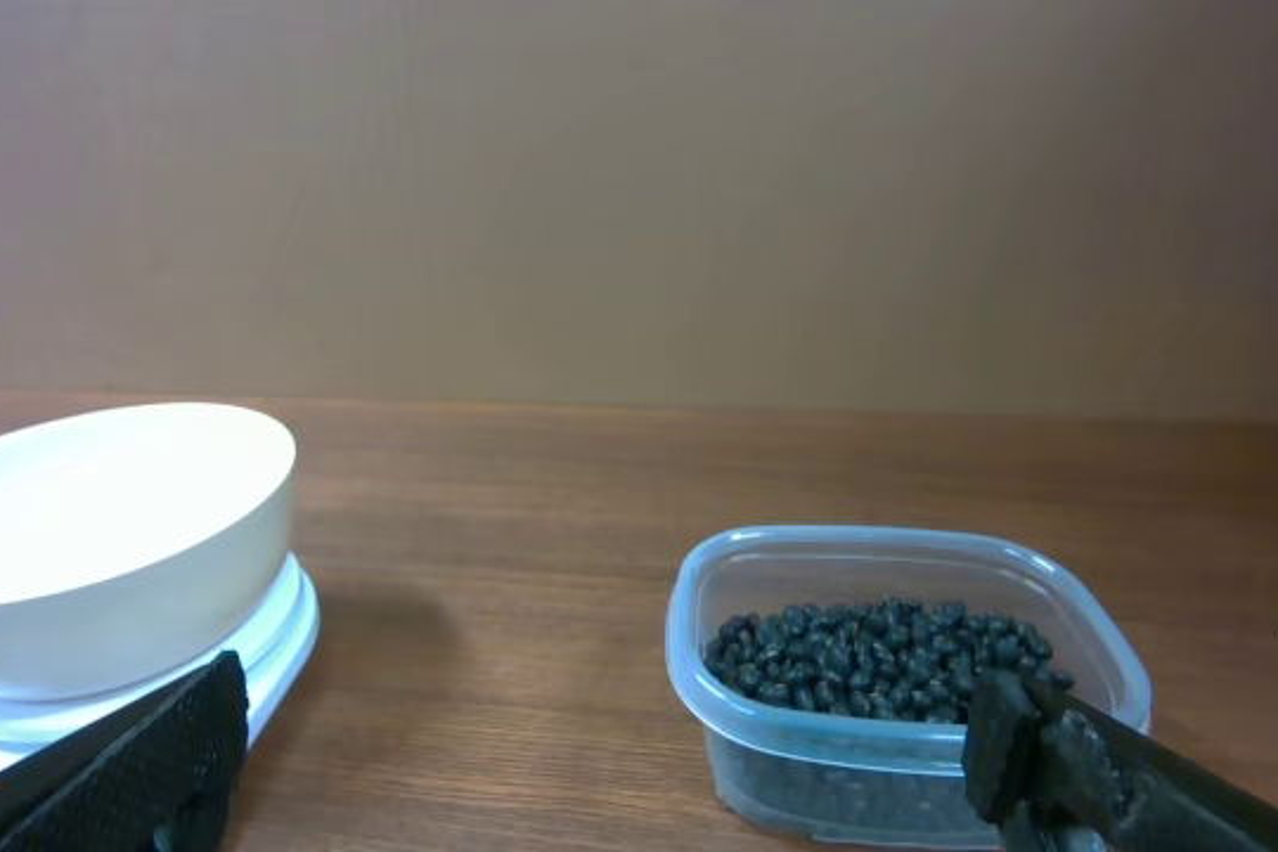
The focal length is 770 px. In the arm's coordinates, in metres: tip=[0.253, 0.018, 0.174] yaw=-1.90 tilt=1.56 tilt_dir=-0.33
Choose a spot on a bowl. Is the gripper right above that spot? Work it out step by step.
Bowl: at (84, 543)
Going straight down, the gripper lands: below the image
Offset right in the image ≈ -0.271 m
Offset up in the image ≈ 0.245 m
Image right, in the arm's axes = (cos(yaw), sin(yaw)) = (cos(-1.90), sin(-1.90)) = (-0.323, -0.946)
Image up, in the arm's axes = (-sin(yaw), cos(yaw)) = (0.946, -0.323)
Move = offset right × image right + offset up × image up = -0.271 × (-0.323, -0.946) + 0.245 × (0.946, -0.323) = (0.319, 0.177) m
Target = tip + move = (0.253, 0.018) + (0.319, 0.177) = (0.572, 0.195) m
Distance to move = √(0.319² + 0.177²) = 0.365 m
Lined up (within 0.02 m)? 0.365 ≥ 0.02, so no
